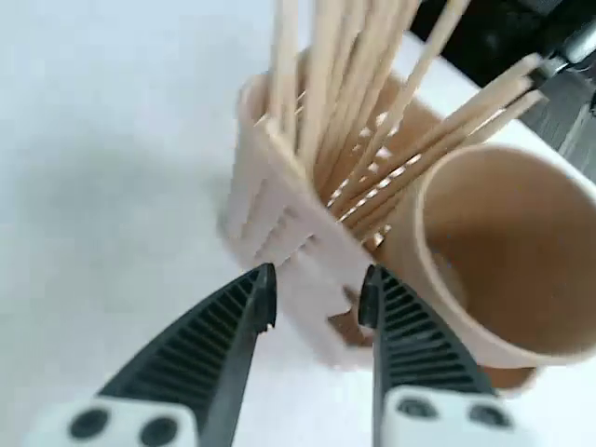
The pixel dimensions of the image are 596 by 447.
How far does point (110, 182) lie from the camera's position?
0.297m

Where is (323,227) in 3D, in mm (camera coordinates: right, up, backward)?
(13, -4, -175)

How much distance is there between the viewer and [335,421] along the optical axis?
277mm

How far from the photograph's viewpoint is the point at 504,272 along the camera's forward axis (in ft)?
0.646

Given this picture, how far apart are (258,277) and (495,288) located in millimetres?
130

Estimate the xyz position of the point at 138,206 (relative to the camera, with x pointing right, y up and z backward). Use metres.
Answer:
(-0.108, 0.008, -0.296)

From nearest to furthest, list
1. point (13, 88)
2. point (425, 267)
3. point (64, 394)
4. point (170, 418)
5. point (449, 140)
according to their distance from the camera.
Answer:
point (170, 418) → point (425, 267) → point (449, 140) → point (64, 394) → point (13, 88)

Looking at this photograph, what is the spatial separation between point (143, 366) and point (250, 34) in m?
0.342

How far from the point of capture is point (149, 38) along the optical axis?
0.347m

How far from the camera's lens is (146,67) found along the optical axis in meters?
0.336

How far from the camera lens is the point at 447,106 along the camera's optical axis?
408 mm

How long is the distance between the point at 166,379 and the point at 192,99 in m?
0.284

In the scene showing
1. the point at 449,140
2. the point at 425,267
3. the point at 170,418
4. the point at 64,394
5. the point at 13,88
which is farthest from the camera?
the point at 13,88

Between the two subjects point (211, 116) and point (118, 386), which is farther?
point (211, 116)

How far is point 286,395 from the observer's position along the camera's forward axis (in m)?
0.276

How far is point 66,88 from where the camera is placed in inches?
12.41

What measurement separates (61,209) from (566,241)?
0.287m

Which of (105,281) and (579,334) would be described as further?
(105,281)

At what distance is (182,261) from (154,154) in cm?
8.4

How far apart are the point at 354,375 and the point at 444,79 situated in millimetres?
302

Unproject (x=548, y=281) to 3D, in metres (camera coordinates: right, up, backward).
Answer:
(0.105, -0.026, -0.174)

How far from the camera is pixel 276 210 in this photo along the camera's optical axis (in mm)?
201

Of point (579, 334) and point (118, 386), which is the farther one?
point (579, 334)
